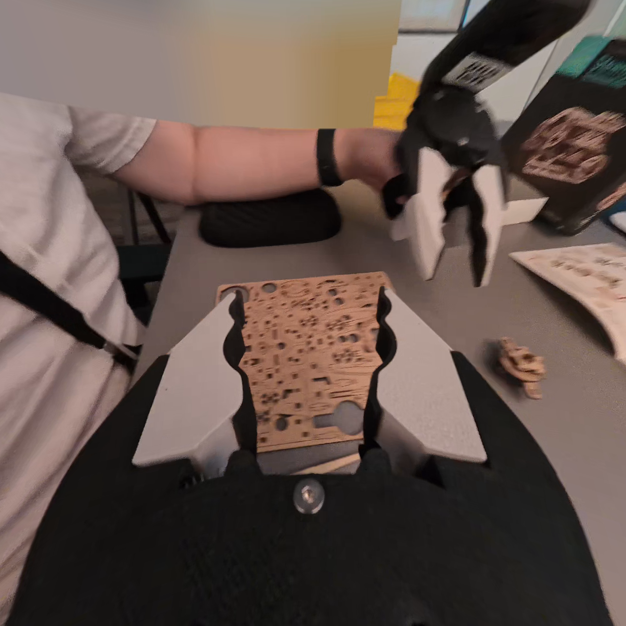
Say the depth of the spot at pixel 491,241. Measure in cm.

about 20.8 centimetres

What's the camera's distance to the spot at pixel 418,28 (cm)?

about 215.0 centimetres

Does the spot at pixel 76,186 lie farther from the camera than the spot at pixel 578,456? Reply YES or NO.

YES

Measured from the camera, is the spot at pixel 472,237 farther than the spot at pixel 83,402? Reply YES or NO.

YES

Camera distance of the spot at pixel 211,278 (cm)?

about 28.7 centimetres

